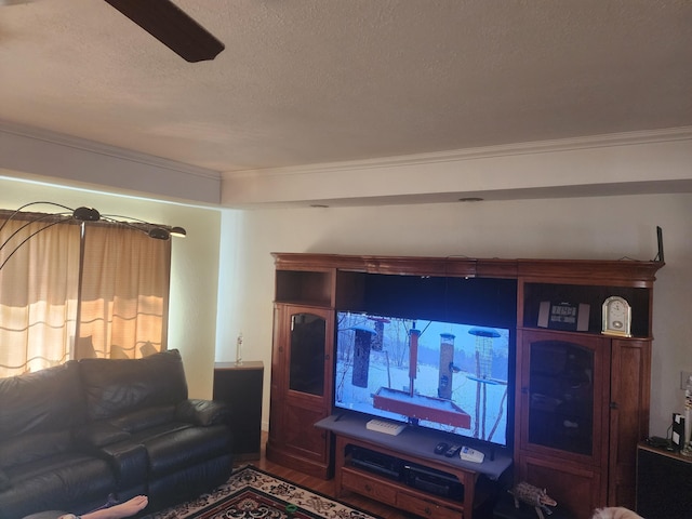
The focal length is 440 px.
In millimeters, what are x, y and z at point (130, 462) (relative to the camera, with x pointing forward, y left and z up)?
(2900, 1421, -1336)

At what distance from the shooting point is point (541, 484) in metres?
2.85

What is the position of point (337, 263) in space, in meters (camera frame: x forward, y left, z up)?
(3.67, 0.07, -0.03)

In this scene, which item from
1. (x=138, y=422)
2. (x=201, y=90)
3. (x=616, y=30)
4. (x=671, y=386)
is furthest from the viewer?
(x=138, y=422)

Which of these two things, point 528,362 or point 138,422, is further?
point 138,422

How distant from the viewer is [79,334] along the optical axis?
12.1 feet

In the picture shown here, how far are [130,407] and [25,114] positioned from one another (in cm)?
221

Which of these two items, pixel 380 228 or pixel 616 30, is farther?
pixel 380 228

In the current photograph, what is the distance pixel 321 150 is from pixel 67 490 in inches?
105

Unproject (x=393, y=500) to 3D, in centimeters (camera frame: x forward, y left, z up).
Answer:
(316, -34, -173)

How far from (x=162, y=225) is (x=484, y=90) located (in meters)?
3.35

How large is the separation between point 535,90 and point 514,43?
46 cm

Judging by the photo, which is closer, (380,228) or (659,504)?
(659,504)

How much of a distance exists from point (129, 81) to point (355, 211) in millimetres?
2335

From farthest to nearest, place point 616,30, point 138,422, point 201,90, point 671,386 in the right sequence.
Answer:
1. point 138,422
2. point 671,386
3. point 201,90
4. point 616,30

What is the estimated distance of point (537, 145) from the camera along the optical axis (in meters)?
2.72

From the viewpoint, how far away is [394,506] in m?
3.18

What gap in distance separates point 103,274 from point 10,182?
984 millimetres

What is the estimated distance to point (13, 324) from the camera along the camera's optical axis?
330cm

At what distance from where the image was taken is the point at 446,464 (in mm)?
2945

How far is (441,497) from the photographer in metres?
2.98

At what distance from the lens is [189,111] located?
241cm

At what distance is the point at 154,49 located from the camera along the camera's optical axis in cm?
169
